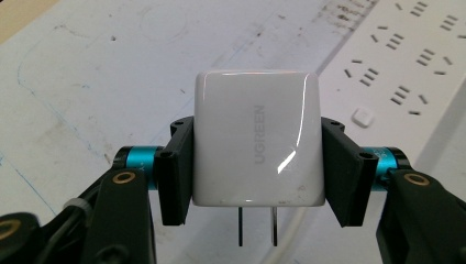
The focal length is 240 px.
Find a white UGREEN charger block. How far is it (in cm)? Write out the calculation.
Position in the image: (259, 165)
Endpoints: (258, 72), (258, 206)
Span in the image = 206 - 72 = 134 px
Physical span ≈ 5.1 cm
Depth = focal length * physical span / span in the image = 240 * 5.1 / 134 = 9.1 cm
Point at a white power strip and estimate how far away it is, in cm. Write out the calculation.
Position in the image: (394, 74)
Endpoints: (358, 29), (452, 105)
Span in the image = sqrt((452 - 358)^2 + (105 - 29)^2) = 121 px
Physical span ≈ 8.9 cm
Depth = focal length * physical span / span in the image = 240 * 8.9 / 121 = 17.7 cm
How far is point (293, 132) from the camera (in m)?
0.090
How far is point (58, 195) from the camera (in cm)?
19.4
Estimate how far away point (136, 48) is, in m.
0.240
